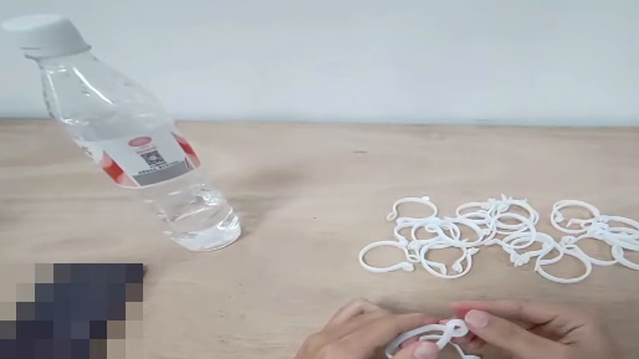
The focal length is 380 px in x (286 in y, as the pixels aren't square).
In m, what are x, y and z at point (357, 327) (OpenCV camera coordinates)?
(0.021, 0.114, 0.209)

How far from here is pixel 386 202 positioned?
0.42 metres

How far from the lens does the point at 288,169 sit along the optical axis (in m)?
0.51

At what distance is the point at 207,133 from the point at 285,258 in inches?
13.42

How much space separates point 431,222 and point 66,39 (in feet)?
0.96

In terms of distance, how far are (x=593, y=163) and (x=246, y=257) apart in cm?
42.0

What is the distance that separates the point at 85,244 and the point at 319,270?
232 mm

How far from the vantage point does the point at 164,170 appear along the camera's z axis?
0.33 m

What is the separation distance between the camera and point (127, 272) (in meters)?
0.38

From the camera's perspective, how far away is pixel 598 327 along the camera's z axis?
0.17 meters

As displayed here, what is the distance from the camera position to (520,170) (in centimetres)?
43.7

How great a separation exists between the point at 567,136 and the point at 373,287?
0.41 metres

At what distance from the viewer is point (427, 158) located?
1.595 feet

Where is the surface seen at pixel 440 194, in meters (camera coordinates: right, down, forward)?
(0.133, 0.019, 0.416)

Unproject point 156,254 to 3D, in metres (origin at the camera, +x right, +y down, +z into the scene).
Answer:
(-0.150, 0.097, 0.395)

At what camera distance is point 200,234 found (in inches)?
16.12

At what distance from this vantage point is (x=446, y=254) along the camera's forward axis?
1.089 feet
